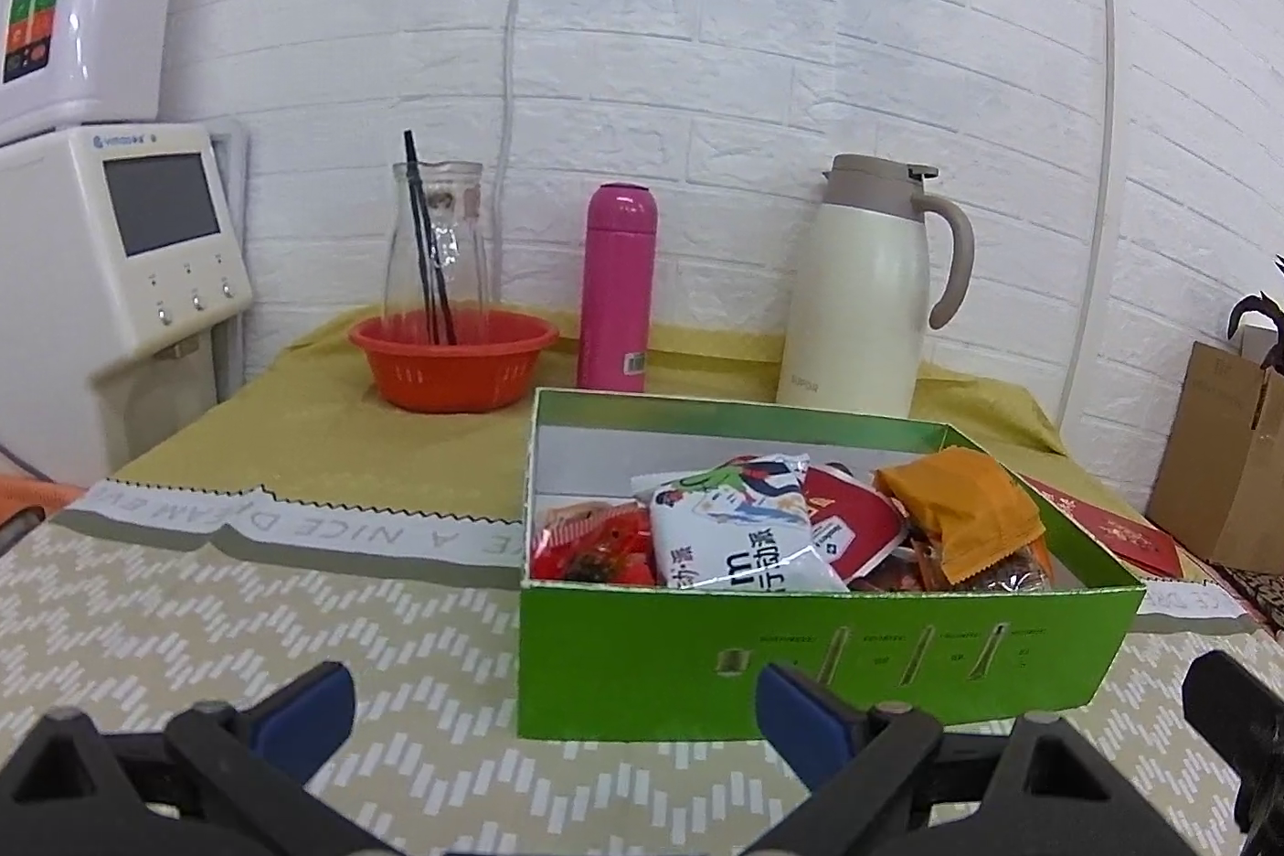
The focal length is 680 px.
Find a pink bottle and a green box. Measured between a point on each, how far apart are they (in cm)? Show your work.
Pink bottle: pixel (624, 211), depth ≈ 55.1 cm
Green box: pixel (613, 661), depth ≈ 22.4 cm
Gap across the image ≈ 30.6 cm
Depth gap = 55.1 − 22.4 = 32.7 cm
Straight-line distance = √(gap across the image² + depth gap²) = √(30.6² + 32.7²) = 44.8 cm
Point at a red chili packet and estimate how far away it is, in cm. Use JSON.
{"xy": [1131, 541], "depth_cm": 42.2}
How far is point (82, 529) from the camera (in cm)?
33.8
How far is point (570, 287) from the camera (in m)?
0.667
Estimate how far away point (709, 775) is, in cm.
23.0
